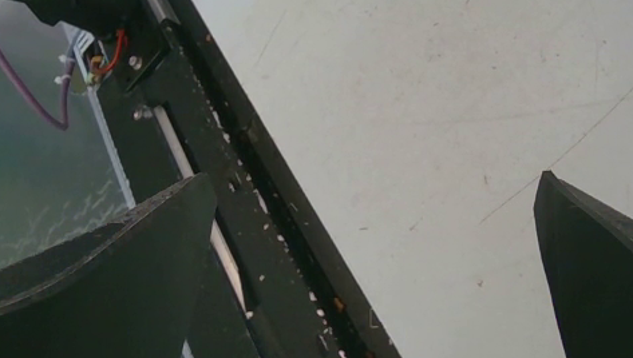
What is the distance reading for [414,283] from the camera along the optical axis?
0.379 m

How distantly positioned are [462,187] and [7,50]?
2.236 feet

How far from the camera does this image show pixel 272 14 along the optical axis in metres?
0.509

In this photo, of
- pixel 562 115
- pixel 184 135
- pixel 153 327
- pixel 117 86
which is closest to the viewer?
pixel 153 327

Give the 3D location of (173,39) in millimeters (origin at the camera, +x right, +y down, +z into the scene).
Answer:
(-141, -140, 582)

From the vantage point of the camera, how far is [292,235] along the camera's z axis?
454mm

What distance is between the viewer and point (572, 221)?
0.117 meters

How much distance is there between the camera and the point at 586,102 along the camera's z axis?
0.329 meters

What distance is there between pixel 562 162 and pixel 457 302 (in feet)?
0.355

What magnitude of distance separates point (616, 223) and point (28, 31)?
0.815m

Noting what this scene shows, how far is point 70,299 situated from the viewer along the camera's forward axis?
86mm

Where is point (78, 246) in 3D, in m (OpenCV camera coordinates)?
(-0.039, 0.011, 0.103)

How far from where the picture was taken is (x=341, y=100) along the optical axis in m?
0.443

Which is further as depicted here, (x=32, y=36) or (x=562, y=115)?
(x=32, y=36)

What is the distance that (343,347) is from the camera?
0.402 m

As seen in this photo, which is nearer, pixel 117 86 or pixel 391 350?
pixel 391 350

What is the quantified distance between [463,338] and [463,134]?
12.9 centimetres

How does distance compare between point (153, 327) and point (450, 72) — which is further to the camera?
point (450, 72)

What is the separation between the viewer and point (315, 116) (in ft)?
1.498

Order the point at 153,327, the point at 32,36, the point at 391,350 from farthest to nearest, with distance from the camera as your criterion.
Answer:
the point at 32,36 > the point at 391,350 > the point at 153,327

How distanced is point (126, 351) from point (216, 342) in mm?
378

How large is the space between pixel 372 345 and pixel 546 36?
0.767 ft

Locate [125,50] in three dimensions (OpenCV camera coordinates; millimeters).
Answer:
(-198, -136, 618)
